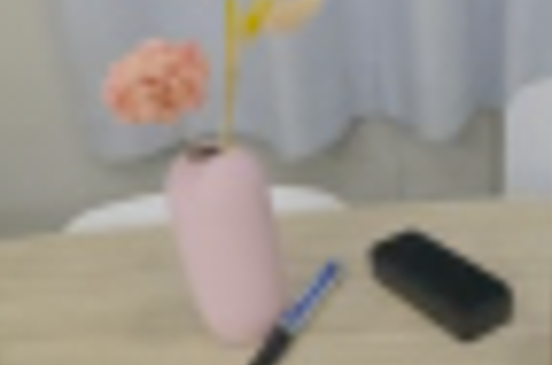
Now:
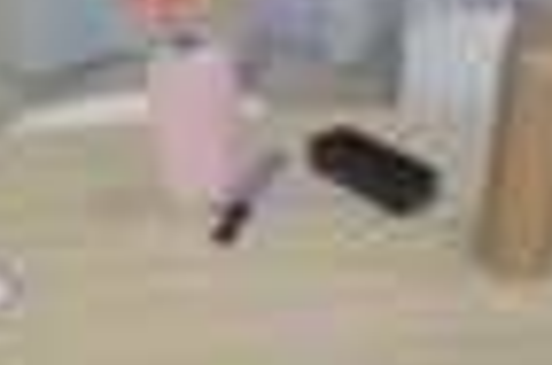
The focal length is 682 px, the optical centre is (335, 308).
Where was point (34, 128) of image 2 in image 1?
[93, 228]
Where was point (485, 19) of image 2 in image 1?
out of view
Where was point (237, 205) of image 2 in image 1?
[278, 331]
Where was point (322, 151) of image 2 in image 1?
[383, 262]
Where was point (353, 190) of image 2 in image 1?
[416, 307]
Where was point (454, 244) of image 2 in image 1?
out of view
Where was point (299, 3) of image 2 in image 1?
[389, 76]
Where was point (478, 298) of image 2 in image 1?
out of view
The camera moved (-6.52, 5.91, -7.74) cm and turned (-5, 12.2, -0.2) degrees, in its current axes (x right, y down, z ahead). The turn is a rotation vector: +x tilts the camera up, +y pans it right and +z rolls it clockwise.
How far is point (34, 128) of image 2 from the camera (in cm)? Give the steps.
Match in image 1: (93, 228)
Lens distortion: too large to triangulate
Depth by eye ≈ 72.0 cm
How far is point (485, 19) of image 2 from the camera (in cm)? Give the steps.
Match in image 1: out of view, so can't triangulate
Depth by eye ≈ 103.6 cm
